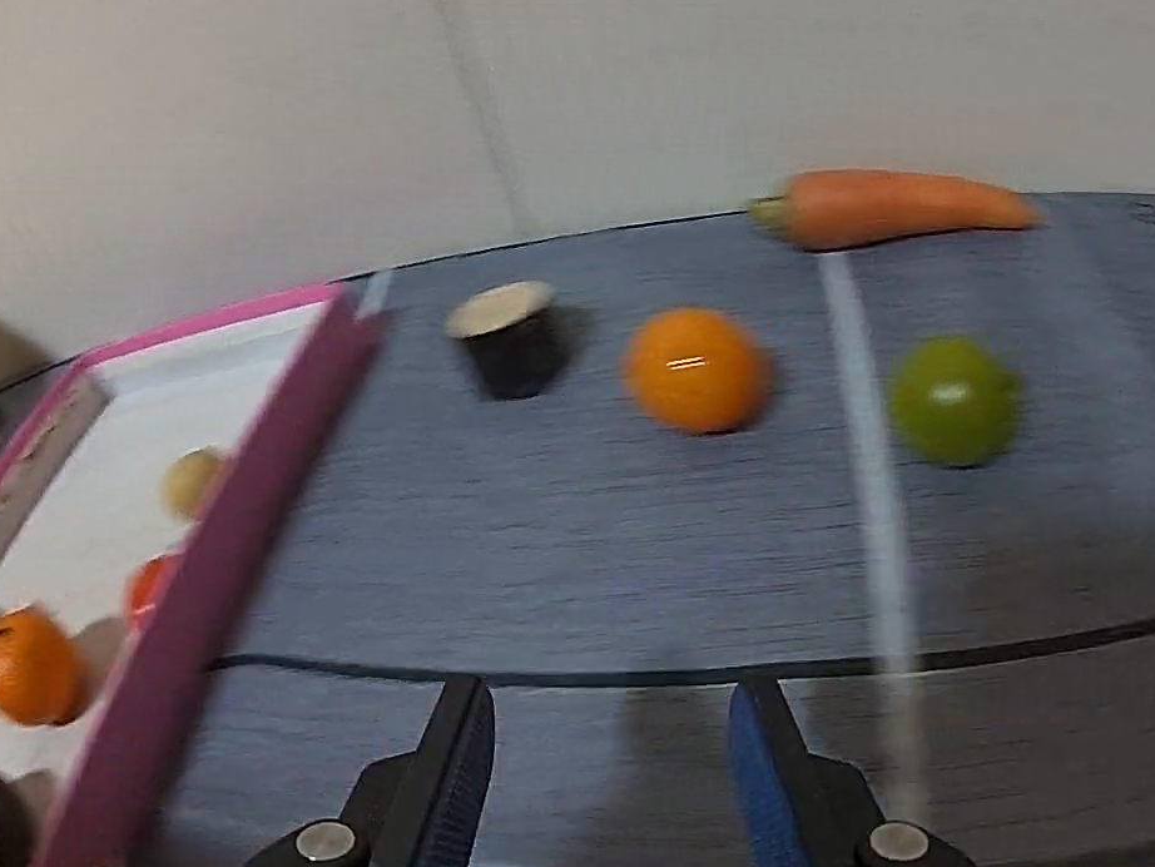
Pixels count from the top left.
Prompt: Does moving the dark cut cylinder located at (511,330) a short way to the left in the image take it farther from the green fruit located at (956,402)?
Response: yes

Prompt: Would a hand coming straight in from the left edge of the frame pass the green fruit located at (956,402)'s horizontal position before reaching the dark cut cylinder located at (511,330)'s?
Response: no

